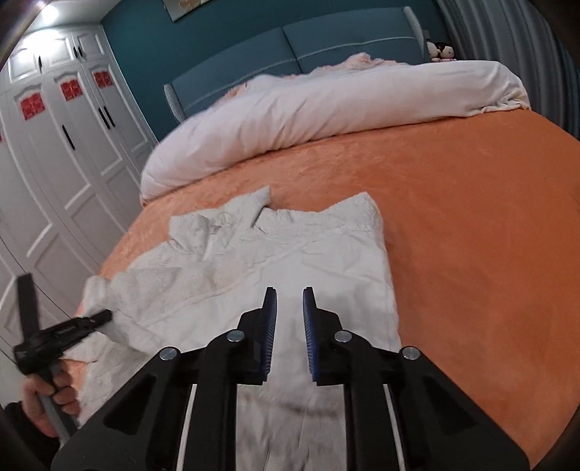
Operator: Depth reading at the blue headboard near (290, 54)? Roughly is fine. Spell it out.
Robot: One hundred six centimetres.
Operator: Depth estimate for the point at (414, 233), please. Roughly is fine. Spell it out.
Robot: Twenty-five centimetres.
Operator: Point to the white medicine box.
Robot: Not visible.
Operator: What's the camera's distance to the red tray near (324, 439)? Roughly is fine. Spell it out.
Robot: Not found.
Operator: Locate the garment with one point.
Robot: (290, 246)
